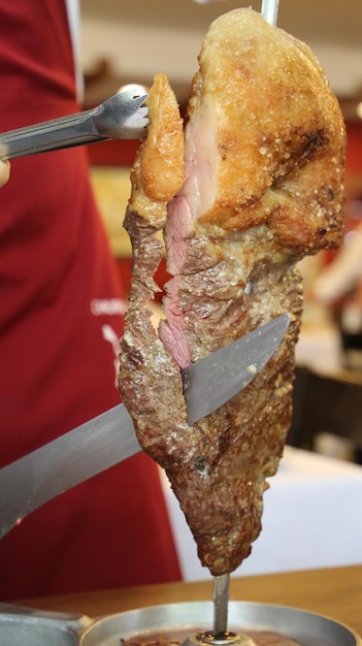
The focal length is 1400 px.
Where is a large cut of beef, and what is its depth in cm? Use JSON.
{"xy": [227, 261], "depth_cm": 81.5}
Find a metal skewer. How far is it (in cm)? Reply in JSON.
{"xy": [221, 605], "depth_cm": 87.1}
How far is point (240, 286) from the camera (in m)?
0.822
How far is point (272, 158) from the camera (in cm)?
80.6
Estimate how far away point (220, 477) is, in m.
0.851
